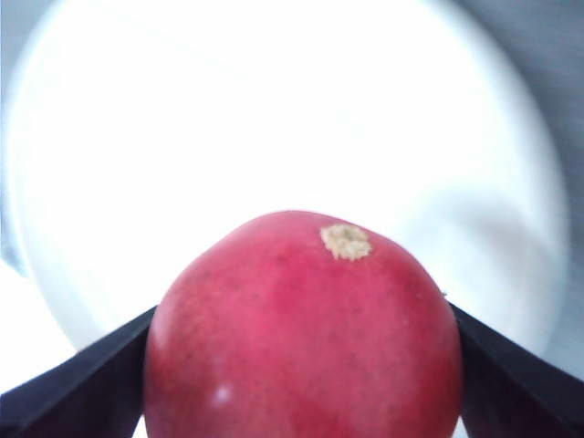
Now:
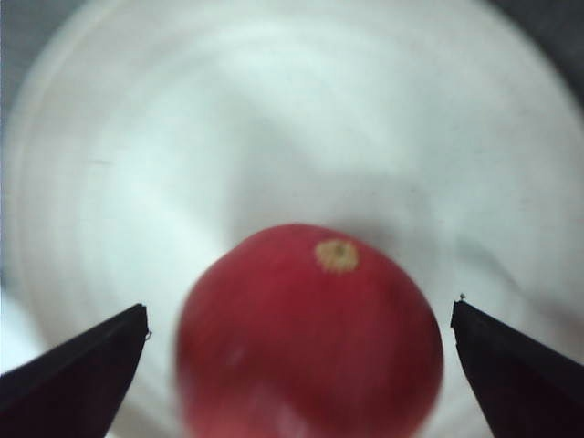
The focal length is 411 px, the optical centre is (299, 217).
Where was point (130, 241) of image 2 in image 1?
[119, 215]
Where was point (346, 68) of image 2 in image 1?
[297, 34]
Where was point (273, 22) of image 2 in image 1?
out of view
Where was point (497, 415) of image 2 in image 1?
on the gripper
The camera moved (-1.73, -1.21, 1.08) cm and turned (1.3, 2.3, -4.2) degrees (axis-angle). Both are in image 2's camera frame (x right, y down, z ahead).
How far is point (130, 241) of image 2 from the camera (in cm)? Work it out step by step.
In image 1: (119, 215)
Lens distortion: small
Corrected for the turn = (119, 215) rotated by (-1.3, -2.3, 4.2) degrees = (99, 210)
Shift in x = 99 - 130 = -31 px
Pixels from centre = 99 - 299 = -200 px
Depth = (focal length * move right - pixels from centre * move ahead) / shift = (411 * (-1.73) - (-200) * 1.08) / (-31) = (-711.03 - (-216)) / (-31) = -495.03 / (-31) = 16.0 cm
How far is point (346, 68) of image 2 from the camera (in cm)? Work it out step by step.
In image 1: (297, 34)
Lens distortion: small
Corrected for the turn = (297, 34) rotated by (-1.3, -2.3, 4.2) degrees = (294, 45)
Shift in x = 294 - 346 = -52 px
Pixels from centre = 294 - 299 = -5 px
Depth = (focal length * move right - pixels from centre * move ahead) / shift = (411 * (-1.73) - (-5) * 1.08) / (-52) = (-711.03 - (-5.4)) / (-52) = -705.63 / (-52) = 13.6 cm
